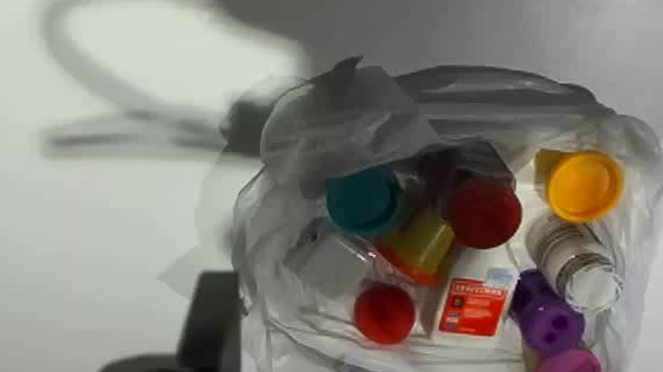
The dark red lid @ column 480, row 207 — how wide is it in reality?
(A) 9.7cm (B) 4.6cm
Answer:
B
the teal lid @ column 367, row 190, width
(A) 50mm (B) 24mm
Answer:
A
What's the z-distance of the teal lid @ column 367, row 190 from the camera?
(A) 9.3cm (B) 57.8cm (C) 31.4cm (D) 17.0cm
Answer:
B
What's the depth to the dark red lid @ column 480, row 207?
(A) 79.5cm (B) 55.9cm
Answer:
B
